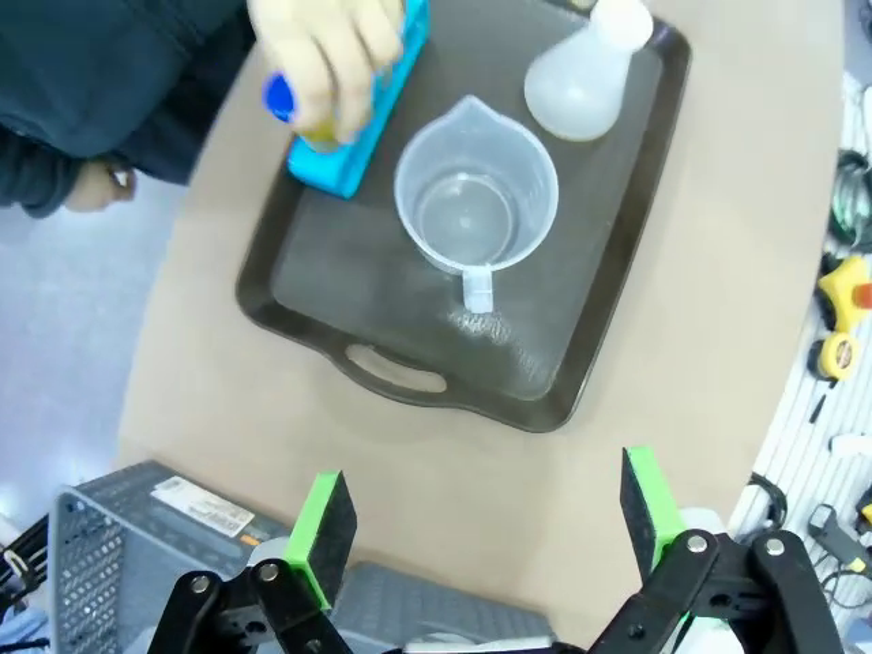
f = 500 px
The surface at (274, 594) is 0.319 meters above the table.
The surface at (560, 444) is 0.000 meters above the table.
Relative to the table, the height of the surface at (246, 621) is 0.318 meters.
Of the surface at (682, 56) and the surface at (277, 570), the surface at (277, 570) is higher.
